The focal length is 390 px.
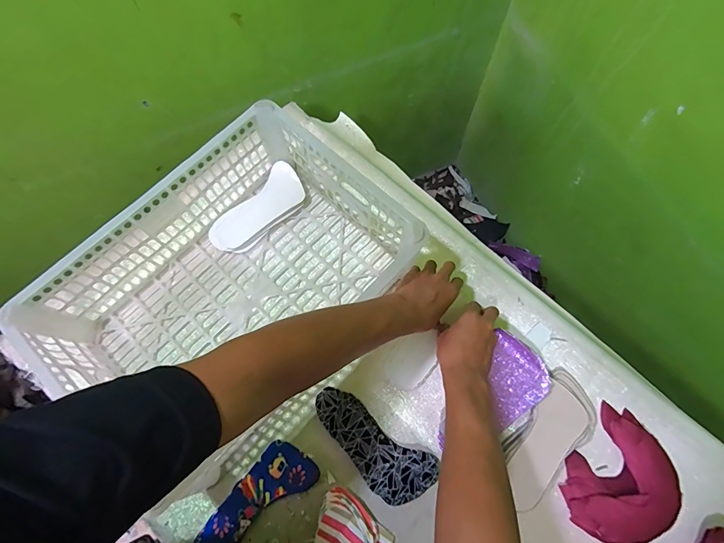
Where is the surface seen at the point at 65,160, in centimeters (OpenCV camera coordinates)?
(-61.5, -23.1, 80.1)

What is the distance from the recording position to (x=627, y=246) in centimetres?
94.5

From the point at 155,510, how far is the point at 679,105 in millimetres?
971

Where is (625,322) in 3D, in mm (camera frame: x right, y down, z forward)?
(718, 138, 1051)

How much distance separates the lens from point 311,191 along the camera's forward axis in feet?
2.149

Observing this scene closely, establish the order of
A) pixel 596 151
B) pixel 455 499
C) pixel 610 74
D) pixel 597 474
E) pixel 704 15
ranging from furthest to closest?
1. pixel 596 151
2. pixel 610 74
3. pixel 704 15
4. pixel 597 474
5. pixel 455 499

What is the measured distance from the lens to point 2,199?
2.701ft

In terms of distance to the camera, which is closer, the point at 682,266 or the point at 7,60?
the point at 7,60

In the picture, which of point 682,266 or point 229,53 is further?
point 682,266

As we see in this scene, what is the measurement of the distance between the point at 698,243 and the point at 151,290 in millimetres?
1023

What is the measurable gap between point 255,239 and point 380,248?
0.204m

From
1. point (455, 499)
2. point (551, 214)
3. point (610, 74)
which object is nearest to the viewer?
point (455, 499)

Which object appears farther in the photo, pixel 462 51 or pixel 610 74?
pixel 462 51

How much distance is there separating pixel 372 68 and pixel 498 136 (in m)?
0.493

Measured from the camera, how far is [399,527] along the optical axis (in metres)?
0.504

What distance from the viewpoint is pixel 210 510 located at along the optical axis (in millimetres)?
508

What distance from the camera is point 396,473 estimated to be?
1.674ft

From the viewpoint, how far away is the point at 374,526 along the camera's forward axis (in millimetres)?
488

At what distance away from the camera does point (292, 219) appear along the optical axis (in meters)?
0.644

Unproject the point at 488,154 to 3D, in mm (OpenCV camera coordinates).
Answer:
(418, -386, 1275)

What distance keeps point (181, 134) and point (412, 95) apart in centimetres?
59.8

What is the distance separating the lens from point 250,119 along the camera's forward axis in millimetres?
548

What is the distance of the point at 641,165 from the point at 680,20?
26.3 centimetres
